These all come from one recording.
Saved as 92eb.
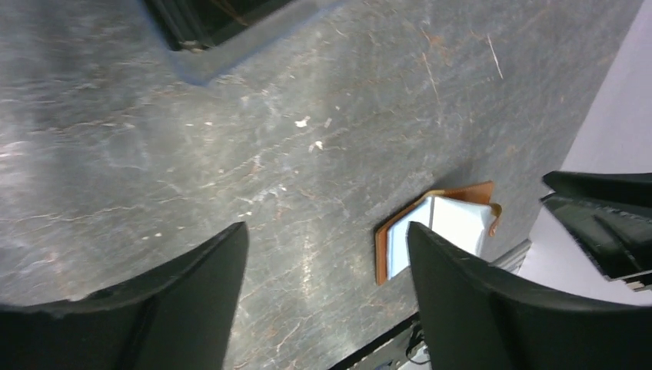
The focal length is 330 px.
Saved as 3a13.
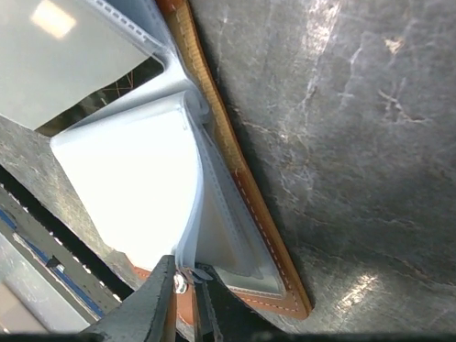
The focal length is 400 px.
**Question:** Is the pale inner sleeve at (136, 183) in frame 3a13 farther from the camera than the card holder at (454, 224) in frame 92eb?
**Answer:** No

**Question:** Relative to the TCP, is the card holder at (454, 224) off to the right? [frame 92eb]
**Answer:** Yes

